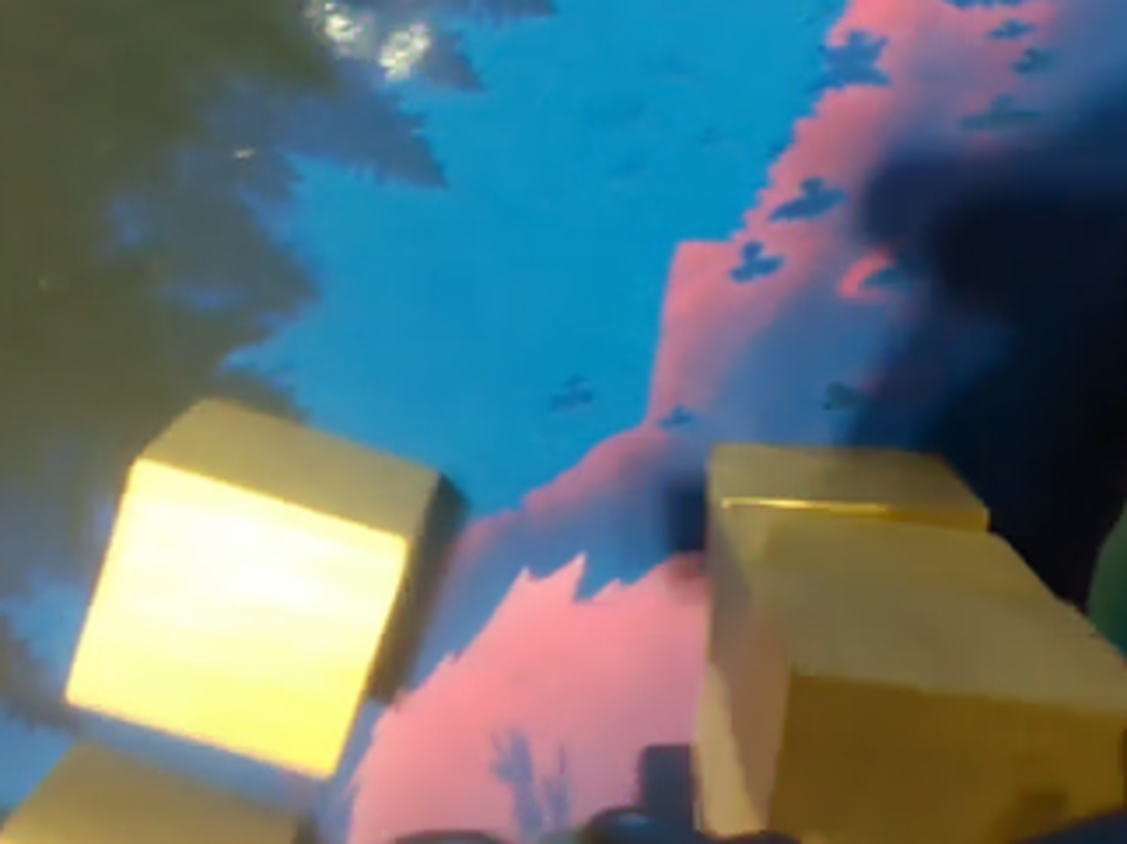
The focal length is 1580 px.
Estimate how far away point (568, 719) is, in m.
0.411
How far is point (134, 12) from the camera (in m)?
0.372
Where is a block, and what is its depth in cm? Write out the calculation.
Position in the image: (274, 516)
Edge pixels: (204, 741), (299, 429)
Apparent size = sqrt((299 - 204)^2 + (741 - 429)^2) = 326 px
Physical size: about 7.5 cm
Distance = focal length * physical size / apparent size = 1580 * 7.5 / 326 = 36.3 cm
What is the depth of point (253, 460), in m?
0.357
